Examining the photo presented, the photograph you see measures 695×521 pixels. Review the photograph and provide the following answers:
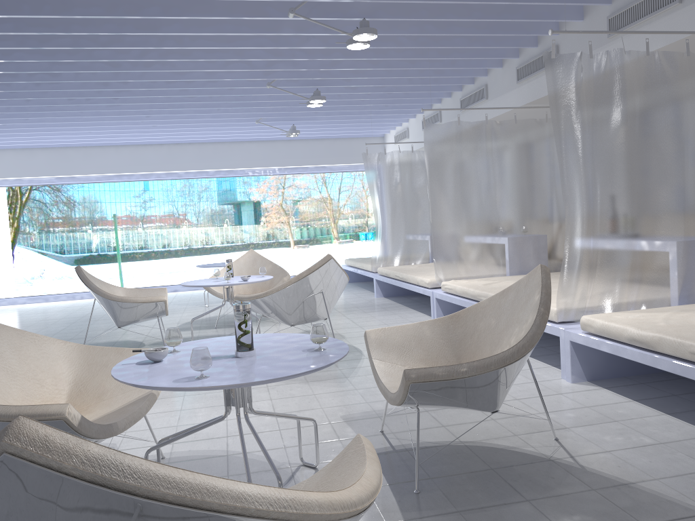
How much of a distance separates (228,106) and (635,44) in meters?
4.64

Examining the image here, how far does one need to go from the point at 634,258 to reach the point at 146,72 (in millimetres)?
4583

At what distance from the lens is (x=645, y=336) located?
277cm

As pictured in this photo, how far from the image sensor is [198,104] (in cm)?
719

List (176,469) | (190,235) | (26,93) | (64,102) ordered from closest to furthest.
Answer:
(176,469) → (26,93) → (64,102) → (190,235)

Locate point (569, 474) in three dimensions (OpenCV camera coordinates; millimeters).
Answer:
(825, 795, 2235)

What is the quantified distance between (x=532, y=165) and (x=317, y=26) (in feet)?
8.01

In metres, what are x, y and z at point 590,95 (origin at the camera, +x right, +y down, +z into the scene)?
(1.38, -0.93, 3.42)

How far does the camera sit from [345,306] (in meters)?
7.07

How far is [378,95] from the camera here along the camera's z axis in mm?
7276

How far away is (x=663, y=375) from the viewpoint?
3.45 meters

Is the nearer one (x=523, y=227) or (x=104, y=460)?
(x=104, y=460)

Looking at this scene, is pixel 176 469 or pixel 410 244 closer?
pixel 176 469

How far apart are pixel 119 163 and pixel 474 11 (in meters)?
6.95

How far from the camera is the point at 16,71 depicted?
5192mm

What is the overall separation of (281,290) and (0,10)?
2605 millimetres

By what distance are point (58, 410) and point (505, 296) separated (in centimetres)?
182

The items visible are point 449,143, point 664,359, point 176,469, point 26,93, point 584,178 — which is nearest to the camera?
point 176,469

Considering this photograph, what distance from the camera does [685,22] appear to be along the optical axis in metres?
3.72

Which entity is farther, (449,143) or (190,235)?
(190,235)

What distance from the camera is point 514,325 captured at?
250 centimetres

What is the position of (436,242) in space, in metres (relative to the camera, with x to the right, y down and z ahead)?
(0.83, -0.17, 5.60)

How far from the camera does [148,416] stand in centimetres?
327
